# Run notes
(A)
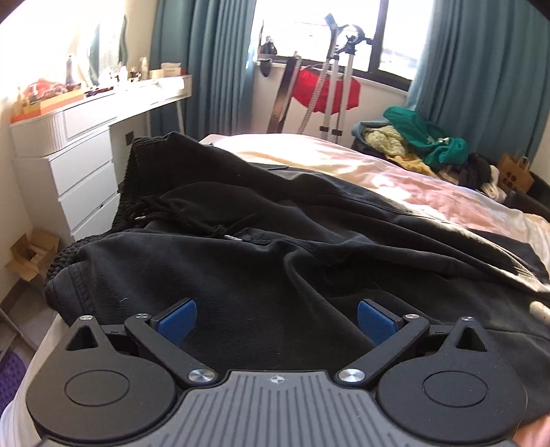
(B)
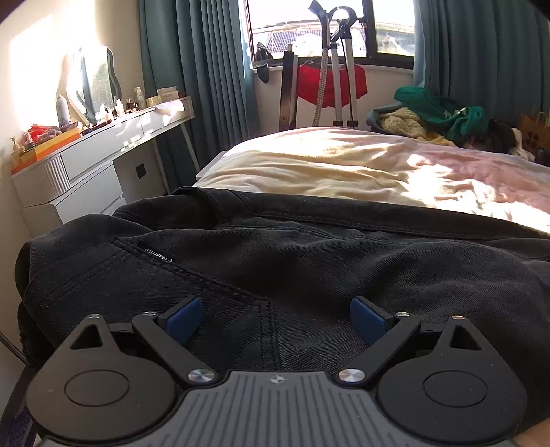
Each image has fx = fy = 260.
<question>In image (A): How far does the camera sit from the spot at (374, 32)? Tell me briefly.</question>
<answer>Roughly 1.29 meters.</answer>
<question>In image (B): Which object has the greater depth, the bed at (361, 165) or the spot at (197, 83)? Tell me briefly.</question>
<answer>Looks like the spot at (197, 83).</answer>
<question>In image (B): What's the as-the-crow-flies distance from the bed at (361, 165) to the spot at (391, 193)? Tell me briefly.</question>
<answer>approx 0.10 meters</answer>
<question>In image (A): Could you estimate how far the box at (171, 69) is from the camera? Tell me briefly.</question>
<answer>About 1.34 meters.</answer>
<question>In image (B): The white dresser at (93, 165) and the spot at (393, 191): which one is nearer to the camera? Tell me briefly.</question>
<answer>Pretty sure it's the spot at (393, 191).</answer>
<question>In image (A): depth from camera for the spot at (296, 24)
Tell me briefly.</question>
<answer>I'd say 1.43 meters.</answer>
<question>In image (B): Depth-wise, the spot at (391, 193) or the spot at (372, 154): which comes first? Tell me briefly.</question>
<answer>The spot at (391, 193) is the nearer one.</answer>
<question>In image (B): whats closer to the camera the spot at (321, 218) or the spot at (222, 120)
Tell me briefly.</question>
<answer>The spot at (321, 218) is closer.</answer>
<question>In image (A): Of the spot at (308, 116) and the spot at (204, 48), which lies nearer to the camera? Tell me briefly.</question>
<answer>The spot at (308, 116) is closer.</answer>
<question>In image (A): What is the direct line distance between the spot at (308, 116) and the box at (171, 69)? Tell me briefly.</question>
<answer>Straight line: 1.03 meters.</answer>
